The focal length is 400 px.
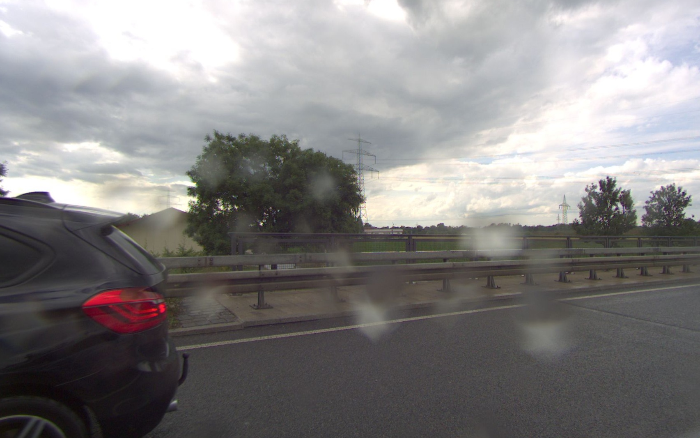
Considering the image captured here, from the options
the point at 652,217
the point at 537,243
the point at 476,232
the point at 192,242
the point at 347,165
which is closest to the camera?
the point at 192,242

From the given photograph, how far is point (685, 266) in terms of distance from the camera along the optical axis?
564 inches

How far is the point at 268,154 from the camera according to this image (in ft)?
88.3

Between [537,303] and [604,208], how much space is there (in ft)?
148

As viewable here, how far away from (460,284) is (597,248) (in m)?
5.00

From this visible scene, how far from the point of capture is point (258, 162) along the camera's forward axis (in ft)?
94.0

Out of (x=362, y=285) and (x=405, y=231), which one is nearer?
(x=362, y=285)

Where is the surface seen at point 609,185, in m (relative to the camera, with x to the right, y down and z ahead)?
(30.28, -3.76, 47.66)

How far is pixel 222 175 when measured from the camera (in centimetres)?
2524

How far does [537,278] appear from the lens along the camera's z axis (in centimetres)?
1028

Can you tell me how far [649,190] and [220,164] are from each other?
5450cm

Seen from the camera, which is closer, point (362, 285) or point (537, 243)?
point (362, 285)

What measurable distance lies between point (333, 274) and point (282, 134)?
2353 centimetres

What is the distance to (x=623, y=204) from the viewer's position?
47073 millimetres

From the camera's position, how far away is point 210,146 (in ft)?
89.6

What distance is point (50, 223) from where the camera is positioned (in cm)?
202

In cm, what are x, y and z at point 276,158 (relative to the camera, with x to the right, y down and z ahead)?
(-534, -423, 2928)

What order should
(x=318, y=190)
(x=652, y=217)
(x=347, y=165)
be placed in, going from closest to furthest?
(x=318, y=190), (x=347, y=165), (x=652, y=217)

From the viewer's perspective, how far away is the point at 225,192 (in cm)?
2569

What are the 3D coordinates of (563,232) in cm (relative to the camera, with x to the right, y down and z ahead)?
(642, 38, 1228)

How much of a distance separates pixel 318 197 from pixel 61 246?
22432 millimetres

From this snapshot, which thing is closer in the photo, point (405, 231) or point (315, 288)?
point (315, 288)

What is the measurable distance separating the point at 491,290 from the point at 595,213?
151ft
